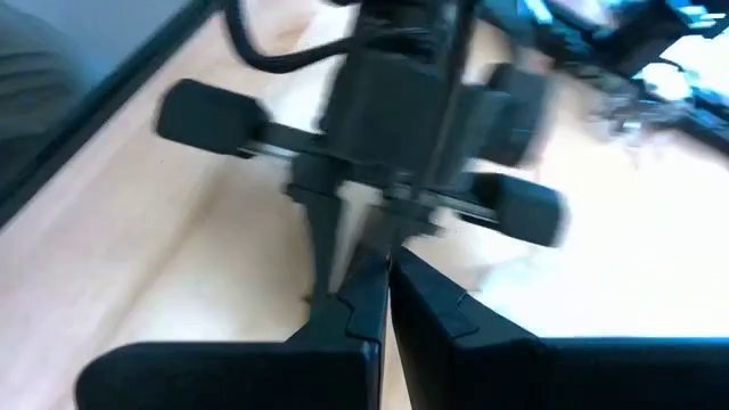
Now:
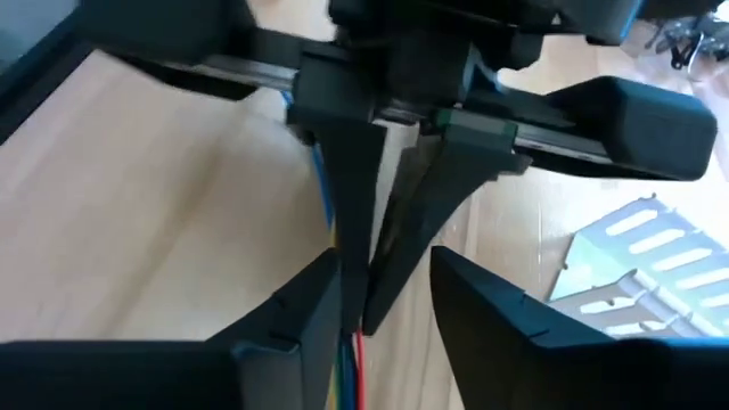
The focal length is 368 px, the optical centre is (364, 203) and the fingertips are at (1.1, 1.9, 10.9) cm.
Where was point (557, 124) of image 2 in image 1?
[468, 198]
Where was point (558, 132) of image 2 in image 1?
[468, 203]
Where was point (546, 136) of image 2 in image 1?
[460, 205]
